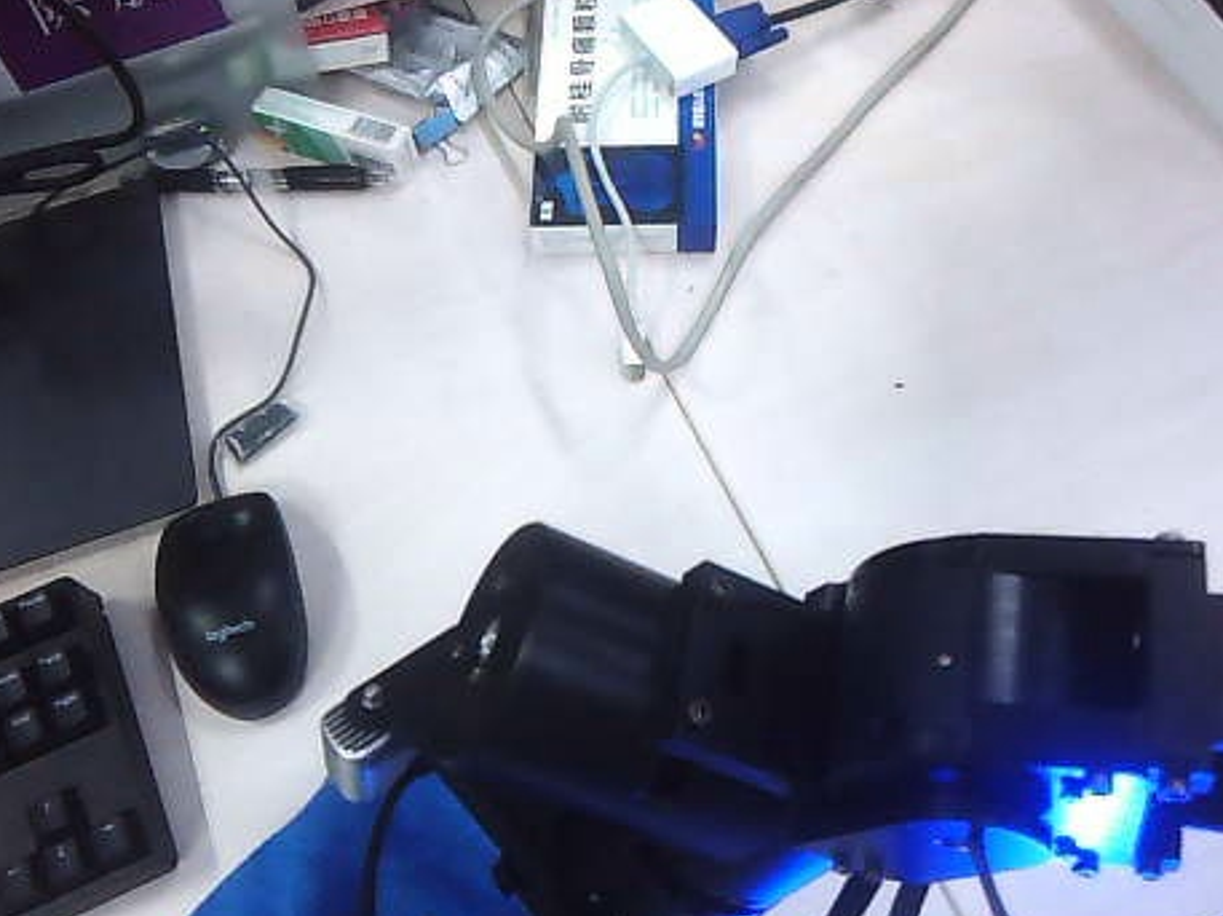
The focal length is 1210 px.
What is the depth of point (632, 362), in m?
0.602
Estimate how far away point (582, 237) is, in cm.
62.9
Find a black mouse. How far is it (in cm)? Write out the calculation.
Pixel: (231, 603)
Edges: (165, 626), (300, 595)
Size in the image = sqrt((300 - 165)^2 + (626 - 595)^2) = 139 px
Physical size ≈ 5.8 cm
Depth = focal length * physical size / size in the image = 1210 * 5.8 / 139 = 50.5 cm
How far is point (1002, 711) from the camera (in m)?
0.229
